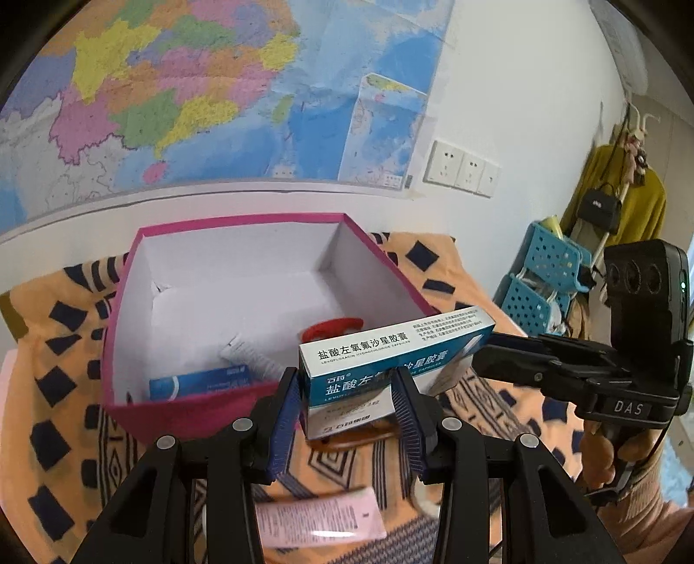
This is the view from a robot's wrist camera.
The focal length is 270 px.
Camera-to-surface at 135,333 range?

0.210 m

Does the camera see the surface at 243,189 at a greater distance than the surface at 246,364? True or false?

true

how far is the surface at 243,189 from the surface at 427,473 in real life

0.382 m

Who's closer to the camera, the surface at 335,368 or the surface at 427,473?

the surface at 427,473

